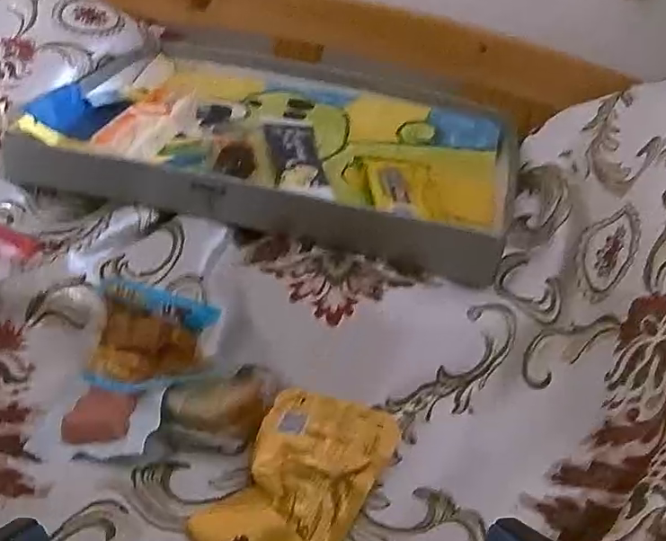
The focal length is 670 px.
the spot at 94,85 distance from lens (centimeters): 54.6
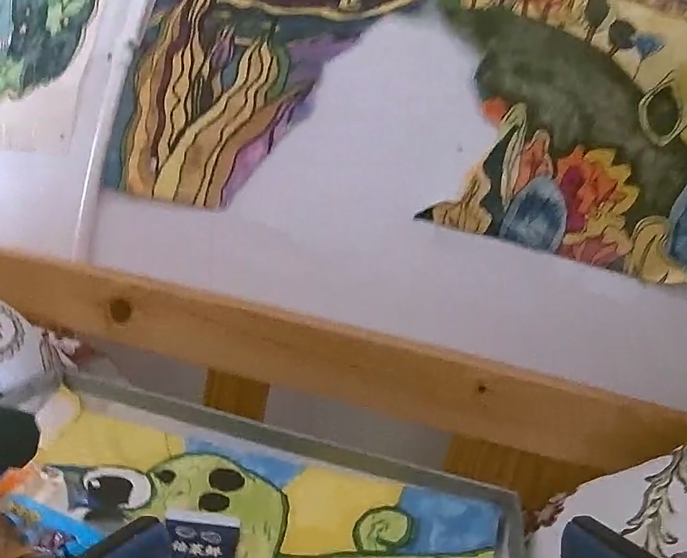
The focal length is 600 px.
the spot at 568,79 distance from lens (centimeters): 45.7
